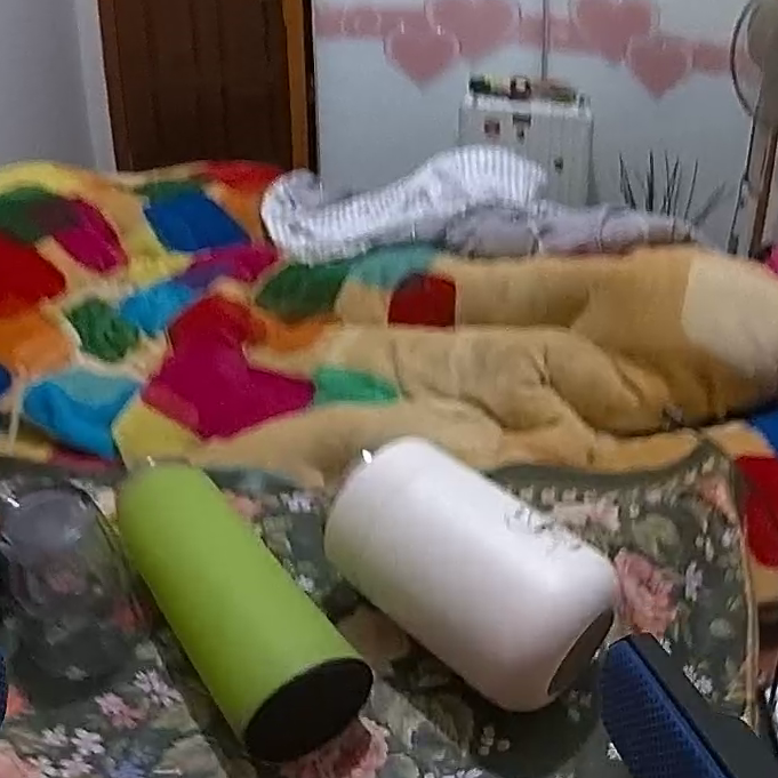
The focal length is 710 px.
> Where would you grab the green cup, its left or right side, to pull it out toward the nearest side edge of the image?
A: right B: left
B
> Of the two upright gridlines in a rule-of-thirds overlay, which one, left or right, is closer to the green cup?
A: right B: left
B
